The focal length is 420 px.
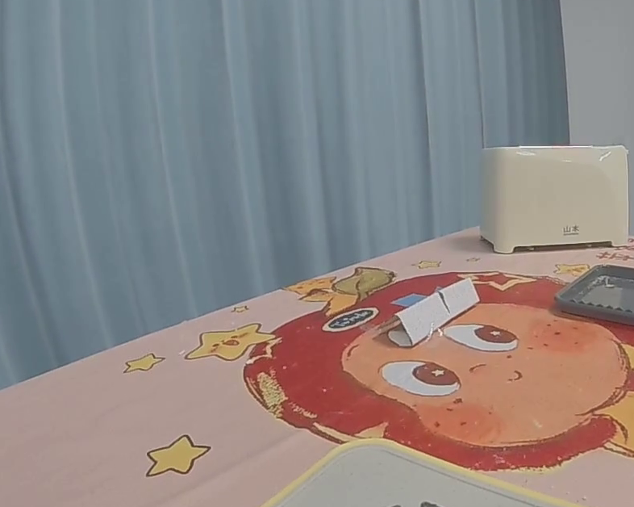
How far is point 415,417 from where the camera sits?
0.223m

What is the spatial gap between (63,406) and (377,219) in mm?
1176

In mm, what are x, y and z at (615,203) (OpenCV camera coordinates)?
(442, -87, 533)

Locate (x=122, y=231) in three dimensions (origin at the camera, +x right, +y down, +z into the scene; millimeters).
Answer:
(-409, -52, 866)

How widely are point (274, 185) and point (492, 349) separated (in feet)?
2.944

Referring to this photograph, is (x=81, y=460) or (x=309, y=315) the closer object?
(x=81, y=460)

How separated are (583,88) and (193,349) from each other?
113.30 inches

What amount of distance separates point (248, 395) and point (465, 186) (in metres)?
1.592

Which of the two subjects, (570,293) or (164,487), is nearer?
(164,487)

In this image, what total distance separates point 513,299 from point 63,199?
2.675 feet

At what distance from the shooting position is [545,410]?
0.205 m

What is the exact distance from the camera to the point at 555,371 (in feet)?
0.798

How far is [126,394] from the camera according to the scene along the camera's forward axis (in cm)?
30.4

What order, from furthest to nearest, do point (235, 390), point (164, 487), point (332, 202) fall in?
point (332, 202), point (235, 390), point (164, 487)

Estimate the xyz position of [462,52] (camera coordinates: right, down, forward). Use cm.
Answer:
(57.0, -85.0, 159.8)

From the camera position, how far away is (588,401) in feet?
0.665

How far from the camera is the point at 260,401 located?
0.269 m

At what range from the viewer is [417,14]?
1.406 meters

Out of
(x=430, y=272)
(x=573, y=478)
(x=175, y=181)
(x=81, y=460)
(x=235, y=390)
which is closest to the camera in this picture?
(x=573, y=478)

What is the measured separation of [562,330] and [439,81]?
143.4 centimetres

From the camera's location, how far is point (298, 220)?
45.48 inches

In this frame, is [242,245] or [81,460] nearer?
[81,460]

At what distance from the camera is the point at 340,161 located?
126.1cm
